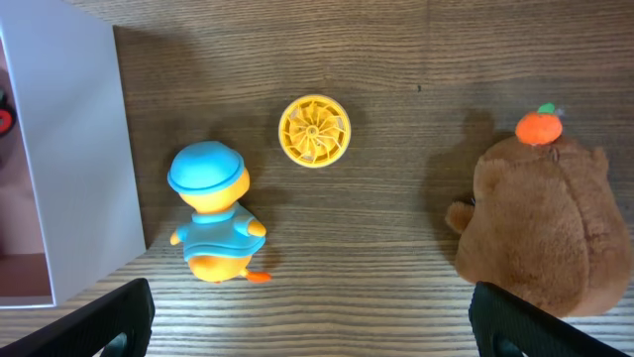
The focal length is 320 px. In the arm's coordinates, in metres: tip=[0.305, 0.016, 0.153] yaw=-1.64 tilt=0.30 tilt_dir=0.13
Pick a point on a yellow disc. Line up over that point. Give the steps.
Yellow disc: at (313, 122)
Going straight down, the gripper lands at: (328, 193)
Gap right in the image: about -0.010 m
Gap up in the image: about 0.055 m
Image right, in the arm's axes = (cos(yaw), sin(yaw)) = (cos(-1.64), sin(-1.64)) = (-0.069, -0.998)
Image up, in the arm's axes = (-sin(yaw), cos(yaw)) = (0.998, -0.069)
Move = gap right * image right + gap up * image up = -0.010 * (-0.069, -0.998) + 0.055 * (0.998, -0.069) = (0.056, 0.006) m
New position = tip + move = (0.305, 0.016) + (0.056, 0.006) = (0.361, 0.022) m
Length of the move = sqrt(0.056^2 + 0.006^2) = 0.056 m
Lined up before moving (within 0.02 m)? 0.056 >= 0.02, so no
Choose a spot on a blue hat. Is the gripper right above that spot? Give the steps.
Blue hat: at (208, 165)
Going straight down, the gripper lands at: (328, 193)
Gap right in the image: about -0.080 m
Gap up in the image: about 0.026 m
Image right, in the arm's axes = (cos(yaw), sin(yaw)) = (cos(-1.64), sin(-1.64)) = (-0.069, -0.998)
Image up, in the arm's axes = (-sin(yaw), cos(yaw)) = (0.998, -0.069)
Move = gap right * image right + gap up * image up = -0.080 * (-0.069, -0.998) + 0.026 * (0.998, -0.069) = (0.031, 0.078) m
New position = tip + move = (0.305, 0.016) + (0.031, 0.078) = (0.336, 0.094) m
Length of the move = sqrt(0.031^2 + 0.078^2) = 0.084 m
Lined up (within 0.02 m)? 0.084 >= 0.02, so no
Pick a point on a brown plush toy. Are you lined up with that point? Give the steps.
Brown plush toy: at (545, 244)
Going straight down, the gripper lands at: (328, 193)
Gap right in the image: about 0.121 m
Gap up in the image: about -0.012 m
Image right, in the arm's axes = (cos(yaw), sin(yaw)) = (cos(-1.64), sin(-1.64)) = (-0.069, -0.998)
Image up, in the arm's axes = (-sin(yaw), cos(yaw)) = (0.998, -0.069)
Move = gap right * image right + gap up * image up = 0.121 * (-0.069, -0.998) + (-0.012) * (0.998, -0.069) = (-0.020, -0.120) m
New position = tip + move = (0.305, 0.016) + (-0.020, -0.120) = (0.285, -0.104) m
Length of the move = sqrt((-0.020)^2 + (-0.120)^2) = 0.122 m
Lined up (within 0.02 m)? 0.122 >= 0.02, so no
